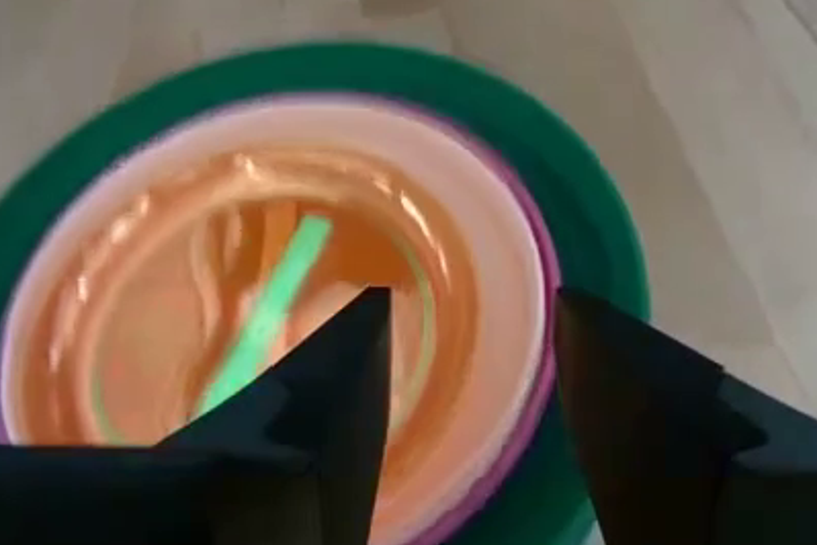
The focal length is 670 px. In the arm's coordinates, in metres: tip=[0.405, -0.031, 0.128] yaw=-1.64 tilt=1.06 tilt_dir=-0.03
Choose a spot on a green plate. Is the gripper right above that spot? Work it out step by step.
Green plate: at (533, 525)
Spot straight below the gripper: (472, 484)
Offset right in the image ≈ 0.015 m
Offset up in the image ≈ -0.011 m
Image right, in the arm's axes = (cos(yaw), sin(yaw)) = (cos(-1.64), sin(-1.64)) = (-0.069, -0.998)
Image up, in the arm's axes = (-sin(yaw), cos(yaw)) = (0.998, -0.069)
Move = offset right × image right + offset up × image up = 0.015 × (-0.069, -0.998) + (-0.011) × (0.998, -0.069) = (-0.012, -0.014) m
New position = tip + move = (0.405, -0.031) + (-0.012, -0.014) = (0.393, -0.045) m
Length of the move = √((-0.012)² + (-0.014)²) = 0.018 m
Lined up (within 0.02 m)? 0.018 < 0.02, so yes
